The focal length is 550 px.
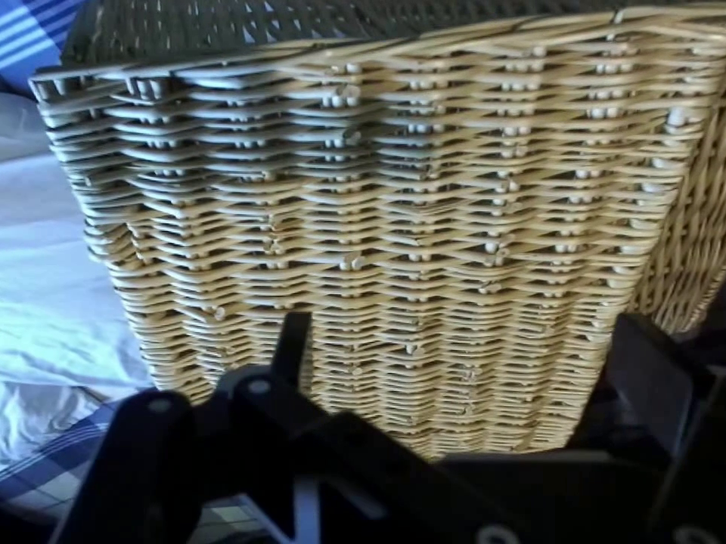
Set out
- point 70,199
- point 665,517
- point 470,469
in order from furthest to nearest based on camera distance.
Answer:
1. point 70,199
2. point 470,469
3. point 665,517

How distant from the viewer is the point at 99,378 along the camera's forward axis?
0.738 metres

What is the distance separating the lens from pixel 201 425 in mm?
111

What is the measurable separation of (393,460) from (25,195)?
0.613 m

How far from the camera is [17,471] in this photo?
1142mm

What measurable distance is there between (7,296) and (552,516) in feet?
2.220

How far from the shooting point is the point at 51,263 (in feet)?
1.983

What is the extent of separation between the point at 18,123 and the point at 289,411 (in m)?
0.598

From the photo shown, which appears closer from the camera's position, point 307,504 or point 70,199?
point 307,504

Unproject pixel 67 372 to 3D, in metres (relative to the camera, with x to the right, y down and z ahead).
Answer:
(-0.387, 0.132, 0.720)

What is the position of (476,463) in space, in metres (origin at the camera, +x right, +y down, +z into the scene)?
(0.019, 0.033, 0.095)

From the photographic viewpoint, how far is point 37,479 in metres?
1.178

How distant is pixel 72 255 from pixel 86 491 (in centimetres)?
59.5

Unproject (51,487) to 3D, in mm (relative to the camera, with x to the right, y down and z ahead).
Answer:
(-687, 477, 1213)

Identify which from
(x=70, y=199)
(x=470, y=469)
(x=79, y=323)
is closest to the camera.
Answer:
(x=470, y=469)

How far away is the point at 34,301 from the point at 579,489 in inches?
26.41

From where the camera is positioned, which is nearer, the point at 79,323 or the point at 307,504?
the point at 307,504

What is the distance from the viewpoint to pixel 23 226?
580mm

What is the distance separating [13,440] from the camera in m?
0.898

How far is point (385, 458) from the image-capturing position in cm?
8.7

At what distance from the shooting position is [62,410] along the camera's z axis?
0.924 meters

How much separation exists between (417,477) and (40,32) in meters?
0.602
